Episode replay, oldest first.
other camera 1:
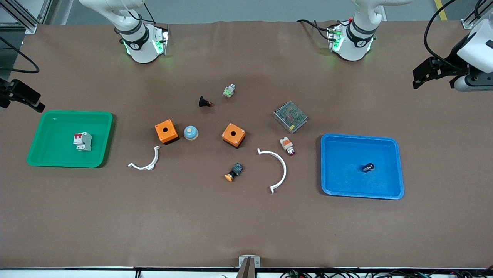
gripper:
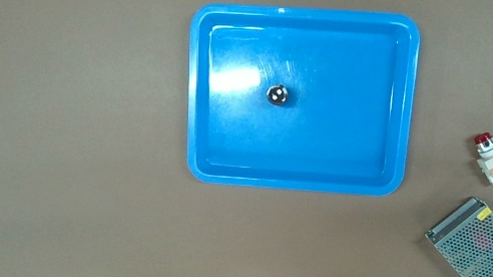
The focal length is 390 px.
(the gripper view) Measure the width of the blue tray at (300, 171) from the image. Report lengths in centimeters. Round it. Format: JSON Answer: {"result_cm": 33}
